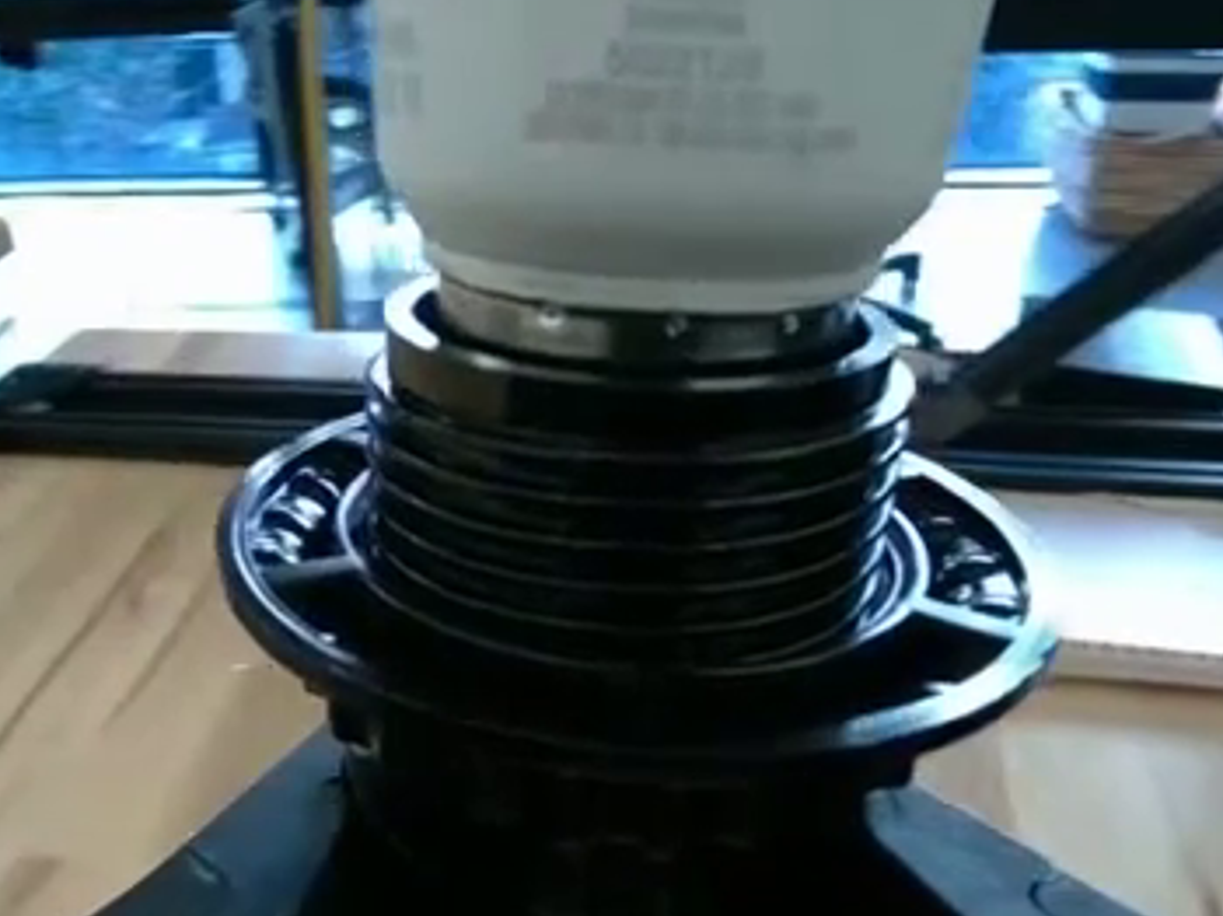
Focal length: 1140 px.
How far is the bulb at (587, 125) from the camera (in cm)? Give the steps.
True size ≈ 3.5 cm
Endpoints: (379, 125), (955, 125)
Size in the image = 955 − 379 = 576 px
Depth = focal length × true size ÷ size in the image = 1140 × 3.5 ÷ 576 = 6.9 cm
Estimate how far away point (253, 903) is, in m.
0.069
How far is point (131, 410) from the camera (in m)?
0.697
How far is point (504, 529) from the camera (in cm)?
7.4
